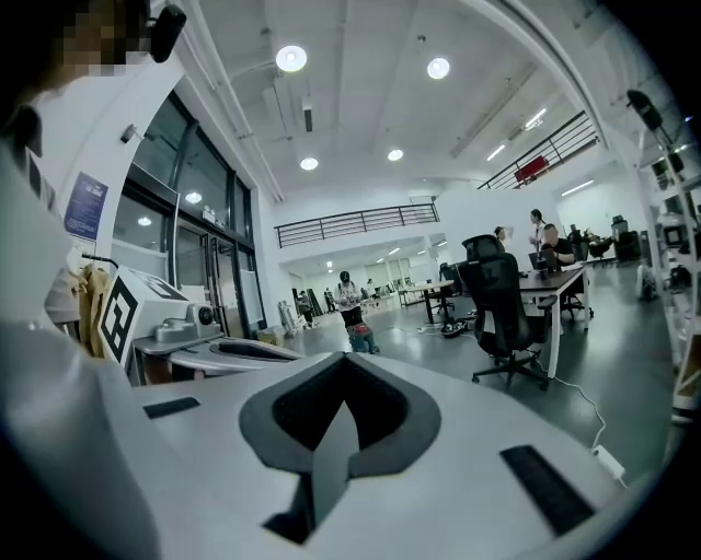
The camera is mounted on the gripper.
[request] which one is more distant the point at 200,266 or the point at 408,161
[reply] the point at 408,161
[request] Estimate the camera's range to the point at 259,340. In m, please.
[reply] 3.42 meters
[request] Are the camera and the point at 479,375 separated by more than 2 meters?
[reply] no
